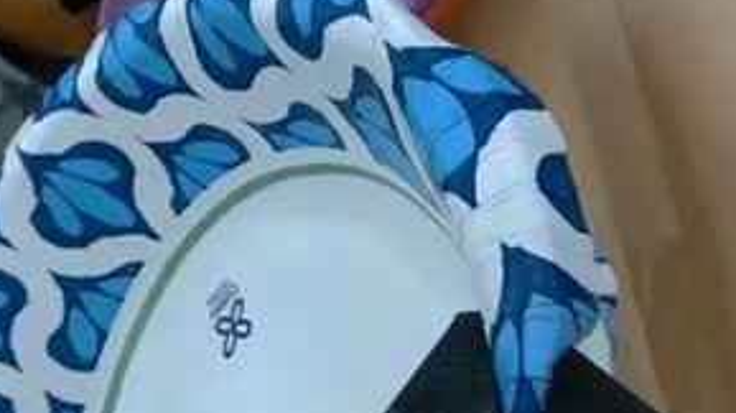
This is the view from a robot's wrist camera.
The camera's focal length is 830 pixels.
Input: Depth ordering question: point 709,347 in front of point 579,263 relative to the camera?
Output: No
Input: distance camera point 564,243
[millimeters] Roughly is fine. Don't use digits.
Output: Ninety-five millimetres
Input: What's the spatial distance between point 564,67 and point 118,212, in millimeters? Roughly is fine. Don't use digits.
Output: One hundred thirty-two millimetres
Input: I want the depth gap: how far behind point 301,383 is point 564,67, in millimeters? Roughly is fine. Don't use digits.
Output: Seventy-five millimetres
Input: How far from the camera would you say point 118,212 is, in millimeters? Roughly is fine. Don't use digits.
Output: One hundred ninety-one millimetres
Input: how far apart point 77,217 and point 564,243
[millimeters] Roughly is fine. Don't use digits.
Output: One hundred thirty-one millimetres
